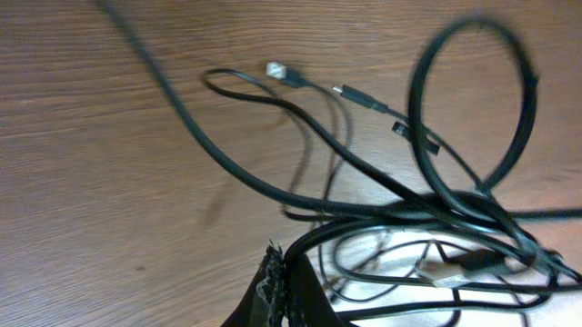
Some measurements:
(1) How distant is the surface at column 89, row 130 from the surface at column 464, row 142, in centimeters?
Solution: 35.4 centimeters
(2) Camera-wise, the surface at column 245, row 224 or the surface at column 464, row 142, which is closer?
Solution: the surface at column 245, row 224
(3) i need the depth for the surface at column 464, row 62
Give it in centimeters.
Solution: 30.9 centimeters
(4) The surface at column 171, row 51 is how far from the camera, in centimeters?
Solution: 21.3 centimeters
